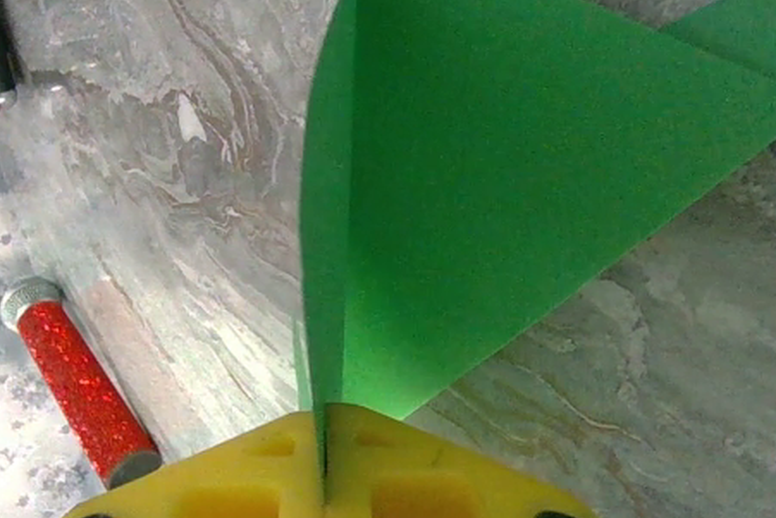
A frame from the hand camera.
Q1. Looking down the gripper's axis, how far ahead of the tips is the green paper located at x=506, y=133, in m? Return JSON.
A1. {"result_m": 0.034}

Q2. Which way should you move, and how far in each direction, so you point directly at the green paper located at x=506, y=133, in m? Return JSON. Use signs: + is right and up.
A2. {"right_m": 0.030, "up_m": 0.033}

